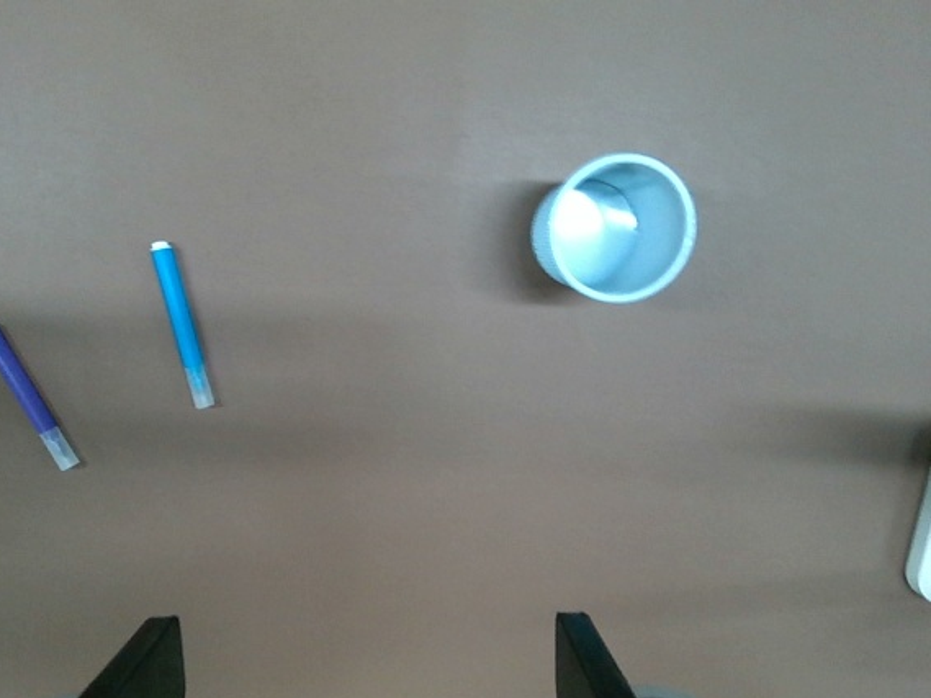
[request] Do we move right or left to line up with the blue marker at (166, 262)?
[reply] Left.
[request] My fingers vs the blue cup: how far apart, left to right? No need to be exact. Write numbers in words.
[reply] Sixteen centimetres right.
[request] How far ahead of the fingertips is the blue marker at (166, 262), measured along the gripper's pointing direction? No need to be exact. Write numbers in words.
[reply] Thirty-three centimetres.
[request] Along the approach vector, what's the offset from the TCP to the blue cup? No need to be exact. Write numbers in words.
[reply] Thirty-three centimetres.
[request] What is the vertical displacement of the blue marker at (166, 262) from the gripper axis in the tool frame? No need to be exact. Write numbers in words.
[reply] Twelve centimetres up.
